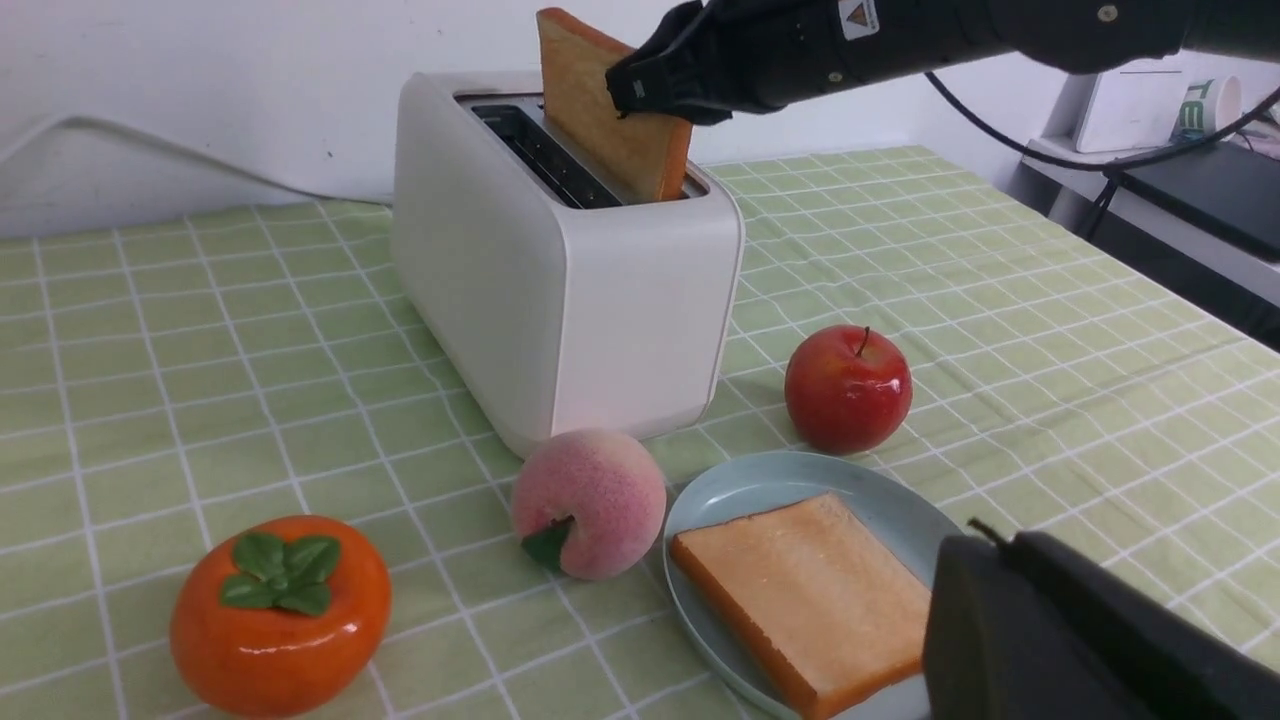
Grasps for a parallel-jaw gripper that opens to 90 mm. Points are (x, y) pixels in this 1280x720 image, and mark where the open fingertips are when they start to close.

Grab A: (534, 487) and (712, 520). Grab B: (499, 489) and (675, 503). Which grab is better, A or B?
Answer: B

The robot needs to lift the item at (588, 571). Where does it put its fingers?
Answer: [[498, 482], [677, 515]]

